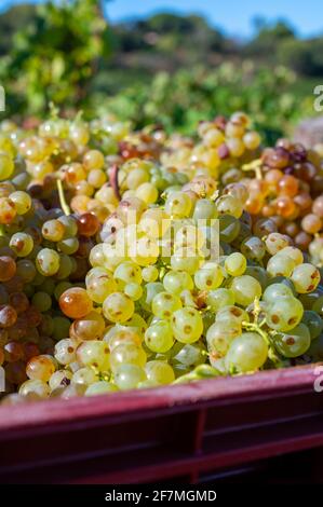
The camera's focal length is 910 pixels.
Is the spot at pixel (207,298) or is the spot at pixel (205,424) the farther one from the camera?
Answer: The spot at pixel (207,298).
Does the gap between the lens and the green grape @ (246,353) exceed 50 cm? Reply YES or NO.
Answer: NO.
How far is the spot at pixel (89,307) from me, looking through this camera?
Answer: 38.7 cm.
